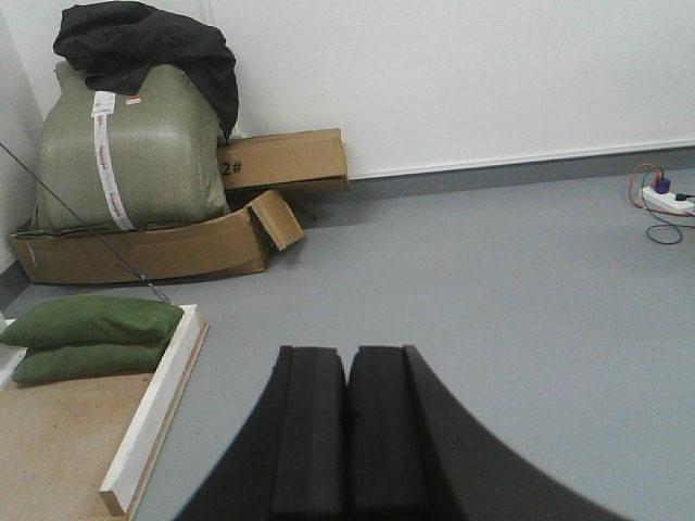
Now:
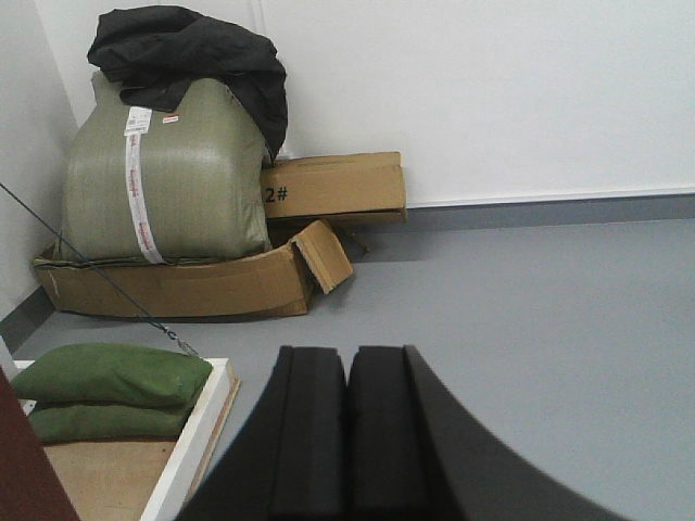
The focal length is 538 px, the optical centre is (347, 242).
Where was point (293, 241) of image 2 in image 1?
[249, 206]
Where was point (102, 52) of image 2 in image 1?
[67, 43]
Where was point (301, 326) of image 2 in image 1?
[260, 281]
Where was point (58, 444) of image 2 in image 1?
[49, 383]
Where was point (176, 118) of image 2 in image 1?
[138, 100]
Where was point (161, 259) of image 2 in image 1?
[131, 226]
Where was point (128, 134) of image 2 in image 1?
[95, 115]
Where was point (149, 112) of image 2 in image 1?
[113, 95]
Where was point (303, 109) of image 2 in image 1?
[252, 92]
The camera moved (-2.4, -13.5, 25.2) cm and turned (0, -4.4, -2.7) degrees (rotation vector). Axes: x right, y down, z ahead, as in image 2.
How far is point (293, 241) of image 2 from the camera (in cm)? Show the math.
Match in image 1: (249, 206)
Lens distortion: small
Without the rotation = (249, 206) rotated by (0, 4.4, 2.7) degrees = (293, 203)
Parallax in y = 203 − 241 = -38 px
Pixels from centre = 203 − 242 = -39 px
Depth = (focal length × move down − pixels from centre × move ahead) ÷ parallax = (538 × (-13.5) − (-39) × 25.2) ÷ (-38) = (-7263 − (-982.8)) ÷ (-38) = -6280.2 ÷ (-38) = 165.3 cm
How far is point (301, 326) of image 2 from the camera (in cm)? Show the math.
Match in image 1: (260, 281)
Lens distortion: small
Without the rotation = (260, 281) rotated by (0, 4.4, 2.7) degrees = (300, 277)
Parallax in y = 277 − 326 = -49 px
Pixels from centre = 277 − 242 = 35 px
Depth = (focal length × move down − pixels from centre × move ahead) ÷ parallax = (538 × (-13.5) − 35 × 25.2) ÷ (-49) = (-7263 − 882) ÷ (-49) = -8145 ÷ (-49) = 166.2 cm
